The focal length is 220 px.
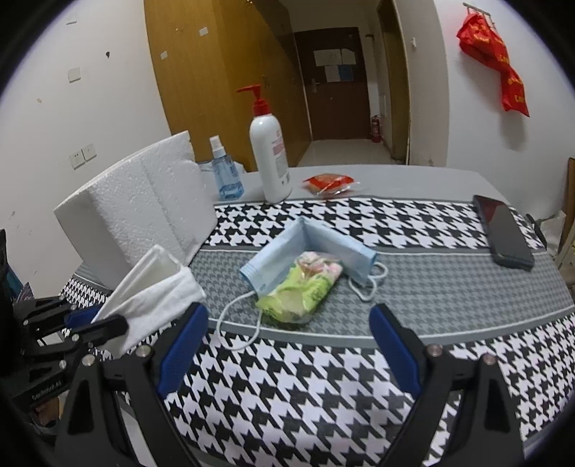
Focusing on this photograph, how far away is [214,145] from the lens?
354 mm

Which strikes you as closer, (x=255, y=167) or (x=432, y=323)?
(x=432, y=323)

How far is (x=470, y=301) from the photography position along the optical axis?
157 millimetres

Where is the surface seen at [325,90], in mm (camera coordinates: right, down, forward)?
(602, -2511, 2912)

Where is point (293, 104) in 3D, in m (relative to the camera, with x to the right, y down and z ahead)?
(0.069, -1.814, 2.436)

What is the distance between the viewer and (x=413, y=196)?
0.317 meters

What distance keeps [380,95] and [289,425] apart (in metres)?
3.680

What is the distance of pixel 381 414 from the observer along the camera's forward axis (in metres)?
0.111

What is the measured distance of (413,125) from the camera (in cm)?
145.0

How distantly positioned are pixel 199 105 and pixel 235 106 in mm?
264

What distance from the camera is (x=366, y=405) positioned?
4.70 inches

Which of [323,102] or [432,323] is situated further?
[323,102]

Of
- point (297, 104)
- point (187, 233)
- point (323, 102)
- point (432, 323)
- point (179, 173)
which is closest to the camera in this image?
point (432, 323)

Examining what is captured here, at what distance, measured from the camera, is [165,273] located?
0.150m

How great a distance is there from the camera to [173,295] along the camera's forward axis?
141 millimetres

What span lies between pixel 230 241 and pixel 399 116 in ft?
8.789

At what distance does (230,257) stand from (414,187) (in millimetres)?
328

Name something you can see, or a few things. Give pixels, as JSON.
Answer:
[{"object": "blue face mask", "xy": [309, 248]}]
